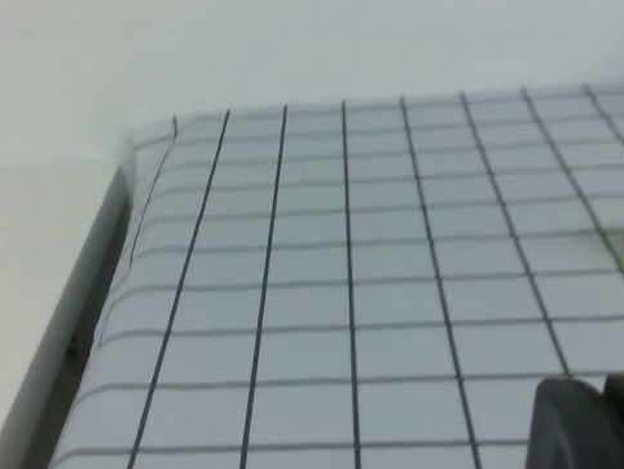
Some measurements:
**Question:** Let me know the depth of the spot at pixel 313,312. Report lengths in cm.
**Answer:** 40.8 cm.

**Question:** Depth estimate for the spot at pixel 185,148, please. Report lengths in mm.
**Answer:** 598 mm.

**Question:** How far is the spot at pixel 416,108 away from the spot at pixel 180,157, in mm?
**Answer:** 194 mm.

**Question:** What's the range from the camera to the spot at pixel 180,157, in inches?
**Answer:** 23.0 in.

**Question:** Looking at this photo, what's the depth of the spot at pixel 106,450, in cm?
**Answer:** 33.4 cm.

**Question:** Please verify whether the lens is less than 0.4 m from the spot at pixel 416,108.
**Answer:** No.

